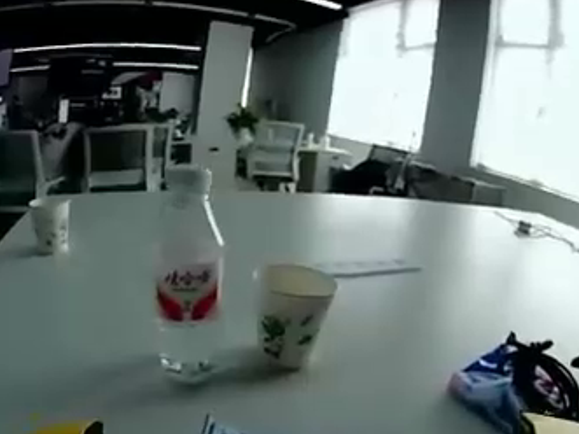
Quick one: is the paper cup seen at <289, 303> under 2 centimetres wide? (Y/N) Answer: N
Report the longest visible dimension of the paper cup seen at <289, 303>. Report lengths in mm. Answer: ~90 millimetres
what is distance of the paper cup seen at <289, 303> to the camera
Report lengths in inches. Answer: ~11.9 inches
